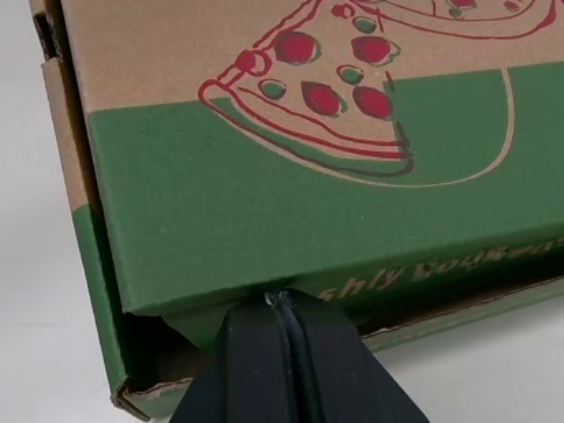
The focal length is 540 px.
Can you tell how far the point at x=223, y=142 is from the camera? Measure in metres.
0.111
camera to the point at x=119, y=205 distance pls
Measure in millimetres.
98
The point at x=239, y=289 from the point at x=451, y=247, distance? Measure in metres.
0.044
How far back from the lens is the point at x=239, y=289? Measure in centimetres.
9.5
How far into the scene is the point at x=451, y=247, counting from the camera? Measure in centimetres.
10.9
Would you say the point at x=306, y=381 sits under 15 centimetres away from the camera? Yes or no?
yes
